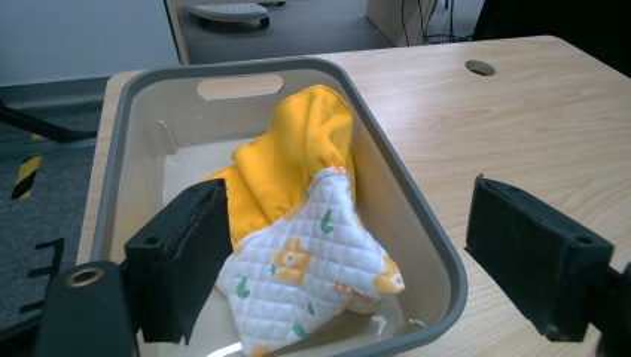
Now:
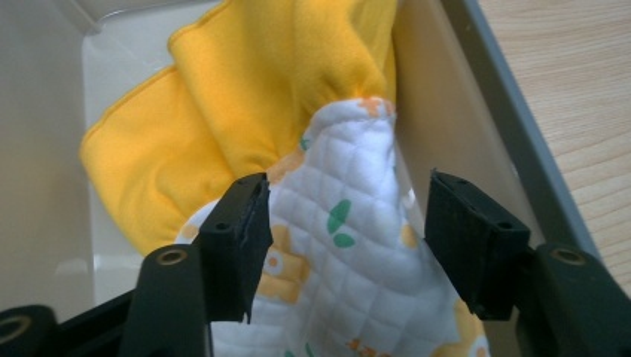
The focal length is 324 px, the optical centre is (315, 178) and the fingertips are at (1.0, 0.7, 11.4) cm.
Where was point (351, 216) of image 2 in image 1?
[332, 216]
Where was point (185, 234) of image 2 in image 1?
[235, 252]
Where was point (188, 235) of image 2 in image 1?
[237, 253]
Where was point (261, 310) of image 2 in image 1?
[280, 291]
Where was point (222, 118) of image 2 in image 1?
[261, 188]
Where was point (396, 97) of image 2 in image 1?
[356, 186]
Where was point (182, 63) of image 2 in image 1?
[239, 163]
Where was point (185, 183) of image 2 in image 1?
[238, 224]
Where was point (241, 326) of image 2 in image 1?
[266, 304]
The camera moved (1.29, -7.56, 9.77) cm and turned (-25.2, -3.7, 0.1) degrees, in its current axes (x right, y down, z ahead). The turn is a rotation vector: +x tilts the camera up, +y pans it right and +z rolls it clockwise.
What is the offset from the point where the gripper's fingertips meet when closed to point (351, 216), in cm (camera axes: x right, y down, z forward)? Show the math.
In image 1: (332, 216)
Lens distortion: small
Without the rotation = (332, 216) rotated by (25.2, 3.7, -0.1) degrees = (355, 69)
Disparity in y = 69 − 216 = -147 px
Pixels from centre = 69 − 178 = -109 px
Depth = (focal length × move down − pixels from centre × move ahead) ÷ disparity = (324 × (-7.56) − (-109) × 9.77) ÷ (-147) = (-2449.44 − (-1064.93)) ÷ (-147) = -1384.51 ÷ (-147) = 9.4 cm
Right of the camera = (x − centre x) × depth ÷ focal length = (351 − 315) × 9.4 ÷ 324 = 1.0 cm
Down from the camera = (y − centre y) × depth ÷ focal length = (216 − 178) × 9.4 ÷ 324 = 1.1 cm
From the fingertips = (right, down, depth) − fingertips = (1.0, 1.1, 9.4) − (1.0, 0.7, 11.4) = (0.0, 0.4, -2.0) cm
Between the fingers? yes
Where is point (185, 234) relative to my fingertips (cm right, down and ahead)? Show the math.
In image 1: (235, 252)
Lens distortion: small
Without the rotation = (235, 252) rotated by (25.2, 3.7, -0.1) degrees = (257, 107)
Disparity in y = 107 − 234 = -127 px
Pixels from centre = 107 − 178 = -71 px
Depth = (focal length × move down − pixels from centre × move ahead) ÷ disparity = (324 × (-7.56) − (-71) × 9.77) ÷ (-127) = (-2449.44 − (-693.67)) ÷ (-127) = -1755.77 ÷ (-127) = 13.8 cm
Right of the camera = (x − centre x) × depth ÷ focal length = (185 − 315) × 13.8 ÷ 324 = -5.5 cm
Down from the camera = (y − centre y) × depth ÷ focal length = (234 − 178) × 13.8 ÷ 324 = 2.4 cm
From the fingertips = (right, down, depth) − fingertips = (-5.5, 2.4, 13.8) − (1.0, 0.7, 11.4) = (-6.5, 1.7, 2.4) cm
Between the fingers? no
